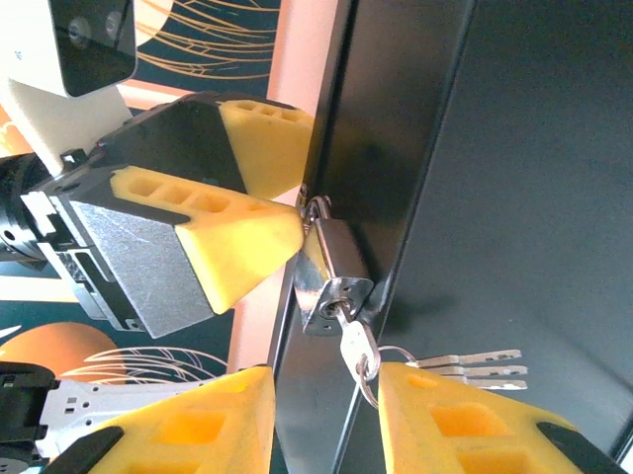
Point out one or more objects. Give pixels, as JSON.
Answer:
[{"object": "key", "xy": [358, 346]}]

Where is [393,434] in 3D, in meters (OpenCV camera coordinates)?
(0.015, 0.037, 0.075)

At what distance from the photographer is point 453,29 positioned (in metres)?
0.09

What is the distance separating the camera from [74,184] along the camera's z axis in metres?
0.13

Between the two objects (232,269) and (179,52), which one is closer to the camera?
(232,269)

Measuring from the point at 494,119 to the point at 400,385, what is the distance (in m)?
0.07

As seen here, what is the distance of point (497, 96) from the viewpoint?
0.10m

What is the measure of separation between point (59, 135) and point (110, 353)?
672 millimetres

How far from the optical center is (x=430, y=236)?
10.9 centimetres

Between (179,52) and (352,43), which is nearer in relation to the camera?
(352,43)

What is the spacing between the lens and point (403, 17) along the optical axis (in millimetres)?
113

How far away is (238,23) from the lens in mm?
626

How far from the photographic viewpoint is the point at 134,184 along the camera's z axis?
129mm

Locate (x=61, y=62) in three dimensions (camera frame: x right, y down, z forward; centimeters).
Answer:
(-8.7, -6.1, 13.2)

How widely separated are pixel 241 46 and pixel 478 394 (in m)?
0.68

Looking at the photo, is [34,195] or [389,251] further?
[34,195]

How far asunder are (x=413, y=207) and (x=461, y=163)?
1.7cm

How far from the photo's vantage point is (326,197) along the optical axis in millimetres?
151
